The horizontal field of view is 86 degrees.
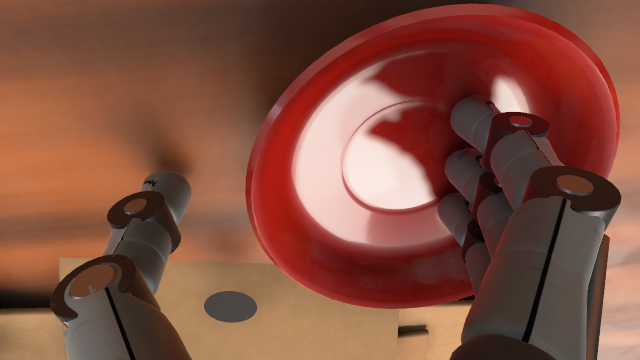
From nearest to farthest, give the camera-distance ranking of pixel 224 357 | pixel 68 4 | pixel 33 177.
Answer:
1. pixel 68 4
2. pixel 33 177
3. pixel 224 357

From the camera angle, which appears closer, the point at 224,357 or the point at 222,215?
the point at 222,215

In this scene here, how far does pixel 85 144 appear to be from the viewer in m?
0.122

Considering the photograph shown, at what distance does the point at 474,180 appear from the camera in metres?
0.106

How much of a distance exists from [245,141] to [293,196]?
0.027 meters

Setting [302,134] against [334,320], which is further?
[334,320]

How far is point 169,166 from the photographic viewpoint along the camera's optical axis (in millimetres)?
129

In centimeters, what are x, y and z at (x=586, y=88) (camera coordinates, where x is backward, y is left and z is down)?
(-8.8, -6.9, -2.4)

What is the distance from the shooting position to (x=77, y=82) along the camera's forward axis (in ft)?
0.357

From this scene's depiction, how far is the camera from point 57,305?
7.4 cm

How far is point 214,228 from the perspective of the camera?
0.148m

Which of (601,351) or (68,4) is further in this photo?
(601,351)

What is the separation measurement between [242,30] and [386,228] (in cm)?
9.0

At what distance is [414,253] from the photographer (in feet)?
0.470

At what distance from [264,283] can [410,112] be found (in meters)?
0.105

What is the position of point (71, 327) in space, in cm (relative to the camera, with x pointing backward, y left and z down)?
(-7.1, 5.2, 3.1)

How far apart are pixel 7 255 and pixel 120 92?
0.104 m

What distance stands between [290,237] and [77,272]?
0.062 meters

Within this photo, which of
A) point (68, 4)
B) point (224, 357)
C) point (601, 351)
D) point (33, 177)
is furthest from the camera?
point (601, 351)

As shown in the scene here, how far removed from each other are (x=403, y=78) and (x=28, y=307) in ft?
0.688

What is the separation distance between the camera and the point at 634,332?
215mm

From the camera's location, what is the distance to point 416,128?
11.6 centimetres

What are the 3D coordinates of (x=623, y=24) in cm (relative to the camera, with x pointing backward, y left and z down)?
(-10.6, -9.5, -4.9)
